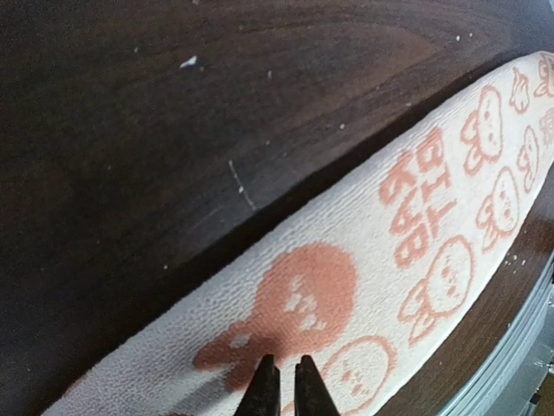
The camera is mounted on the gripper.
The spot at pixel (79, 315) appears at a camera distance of 75 mm.
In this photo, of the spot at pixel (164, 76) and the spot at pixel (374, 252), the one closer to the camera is the spot at pixel (164, 76).
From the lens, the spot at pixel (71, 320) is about 73 mm away.
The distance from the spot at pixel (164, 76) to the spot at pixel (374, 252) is 98 mm.
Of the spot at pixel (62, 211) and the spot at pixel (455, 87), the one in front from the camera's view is the spot at pixel (62, 211).
